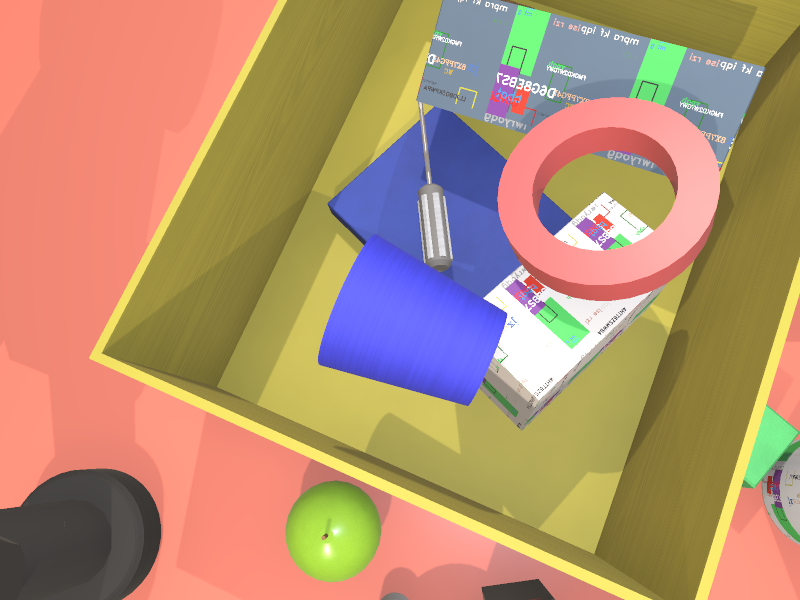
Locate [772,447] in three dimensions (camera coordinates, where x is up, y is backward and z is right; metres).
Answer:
(-0.092, -0.398, 0.233)

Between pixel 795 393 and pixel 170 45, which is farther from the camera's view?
pixel 170 45

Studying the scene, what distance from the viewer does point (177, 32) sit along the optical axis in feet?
1.795

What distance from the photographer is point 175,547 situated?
44.9 centimetres

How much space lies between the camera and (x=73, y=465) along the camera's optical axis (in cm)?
46.6

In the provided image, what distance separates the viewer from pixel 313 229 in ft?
1.625

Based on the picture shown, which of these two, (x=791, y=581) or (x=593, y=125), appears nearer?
(x=593, y=125)

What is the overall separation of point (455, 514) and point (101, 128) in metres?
0.439

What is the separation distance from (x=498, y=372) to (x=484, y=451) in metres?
0.109

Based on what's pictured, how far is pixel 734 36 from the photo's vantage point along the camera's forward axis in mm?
480

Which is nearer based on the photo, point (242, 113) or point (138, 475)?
point (242, 113)

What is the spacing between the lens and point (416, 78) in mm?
521

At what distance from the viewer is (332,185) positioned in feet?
1.650

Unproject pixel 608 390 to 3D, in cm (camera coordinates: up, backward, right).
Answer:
(-6.5, -45.4, 14.9)

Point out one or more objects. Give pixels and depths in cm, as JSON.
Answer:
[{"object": "screwdriver", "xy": [433, 215], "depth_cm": 44.7}]

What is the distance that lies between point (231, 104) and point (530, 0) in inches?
12.38

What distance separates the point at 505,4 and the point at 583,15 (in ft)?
0.529

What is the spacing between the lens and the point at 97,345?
1.015ft
